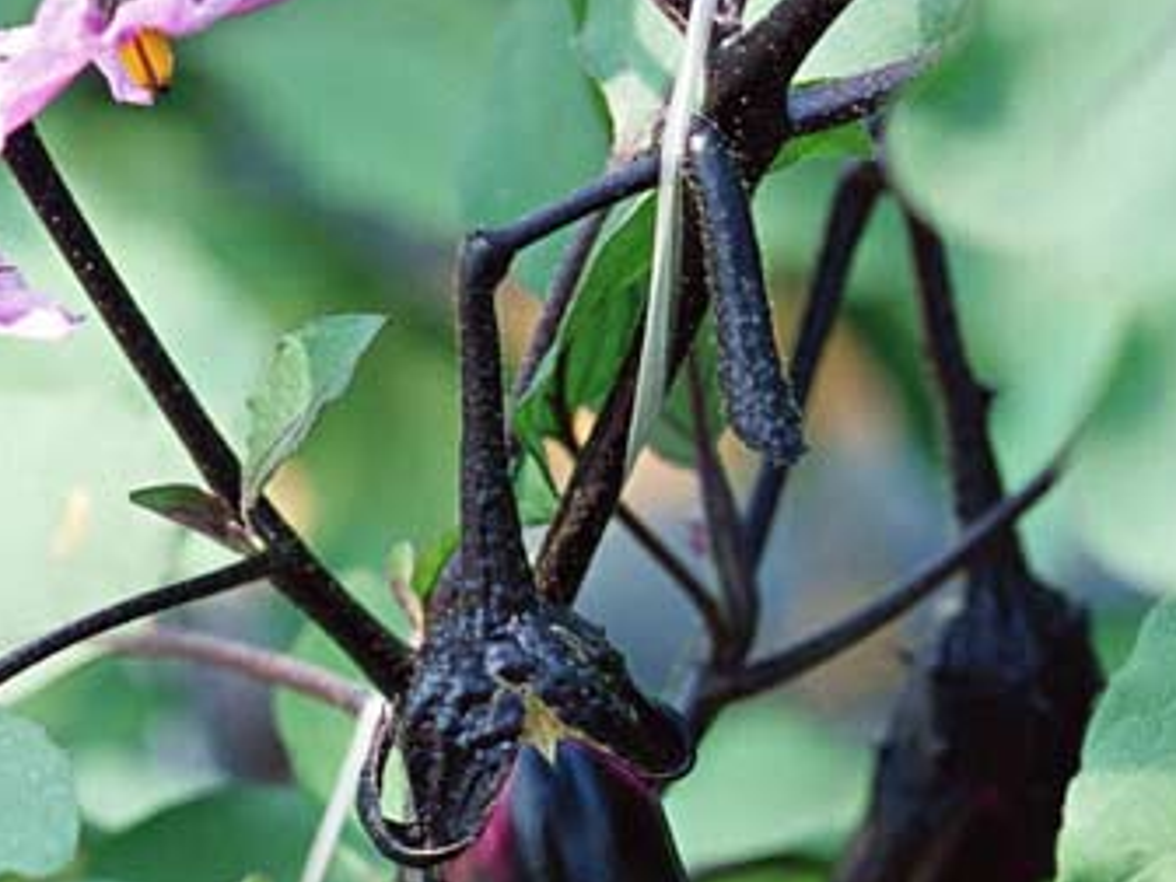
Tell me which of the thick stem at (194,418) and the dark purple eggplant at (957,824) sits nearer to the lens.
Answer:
the thick stem
